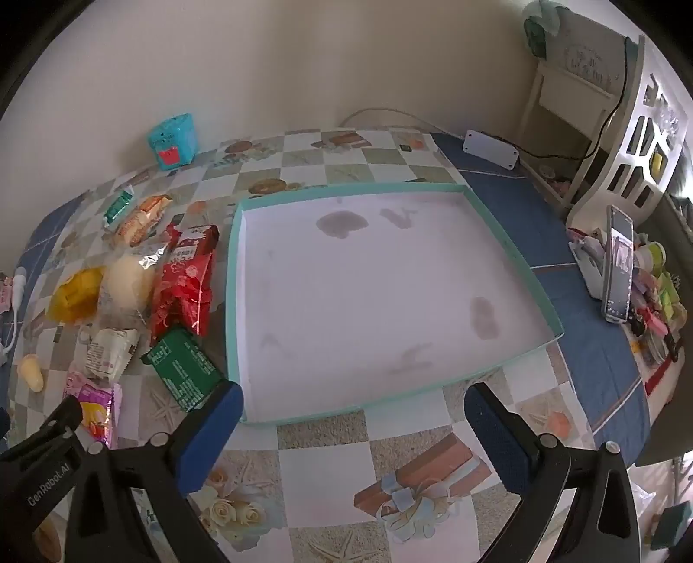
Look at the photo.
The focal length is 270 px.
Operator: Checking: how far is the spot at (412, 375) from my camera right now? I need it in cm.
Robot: approx. 20.2 cm
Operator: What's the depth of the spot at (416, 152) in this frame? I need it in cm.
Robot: approx. 40.8 cm
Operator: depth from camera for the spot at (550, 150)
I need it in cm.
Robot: approx. 47.2 cm
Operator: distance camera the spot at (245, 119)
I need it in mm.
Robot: approx. 392 mm
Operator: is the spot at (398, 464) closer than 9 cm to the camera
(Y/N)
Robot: N
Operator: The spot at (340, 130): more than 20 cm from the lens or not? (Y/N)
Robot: Y
